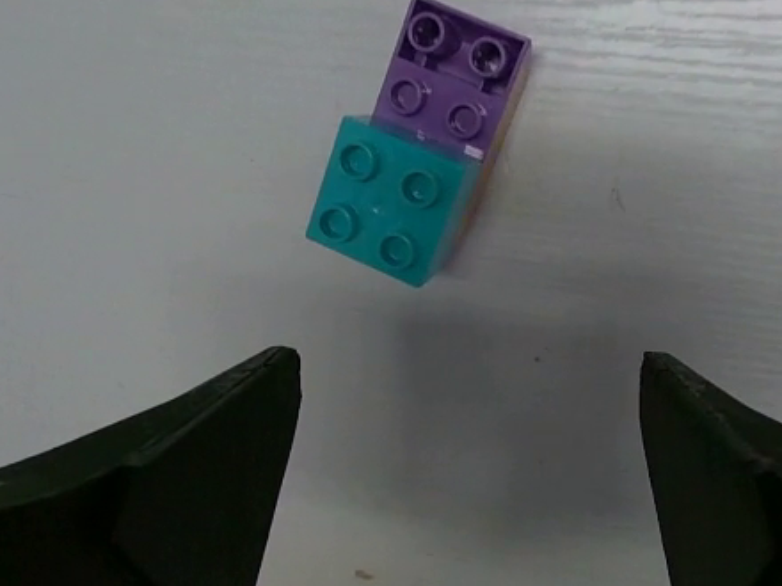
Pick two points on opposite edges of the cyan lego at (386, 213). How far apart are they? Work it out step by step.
Physical size ≈ 3.2 cm
Endpoints: (366, 263), (415, 141)
Apparent size = √((415 − 366)² + (263 − 141)²) = 131 px
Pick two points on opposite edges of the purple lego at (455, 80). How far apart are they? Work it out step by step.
Physical size ≈ 3.2 cm
Endpoints: (394, 57), (512, 101)
Apparent size = √((512 − 394)² + (101 − 57)²) = 126 px
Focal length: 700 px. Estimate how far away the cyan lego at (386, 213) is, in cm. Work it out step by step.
Distance from the camera = focal length × physical size ÷ apparent size = 700 × 3.2 ÷ 131 = 17.1 cm
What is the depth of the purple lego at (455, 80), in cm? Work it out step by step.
Distance from the camera = focal length × physical size ÷ apparent size = 700 × 3.2 ÷ 126 = 17.8 cm
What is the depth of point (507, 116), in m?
0.180
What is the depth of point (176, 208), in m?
0.219
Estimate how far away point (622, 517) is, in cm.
21.3
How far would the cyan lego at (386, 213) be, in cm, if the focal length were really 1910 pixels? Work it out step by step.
Distance from the camera = focal length × physical size ÷ apparent size = 1910 × 3.2 ÷ 131 = 46.7 cm
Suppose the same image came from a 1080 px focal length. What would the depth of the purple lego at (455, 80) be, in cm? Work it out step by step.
Distance from the camera = focal length × physical size ÷ apparent size = 1080 × 3.2 ÷ 126 = 27.4 cm
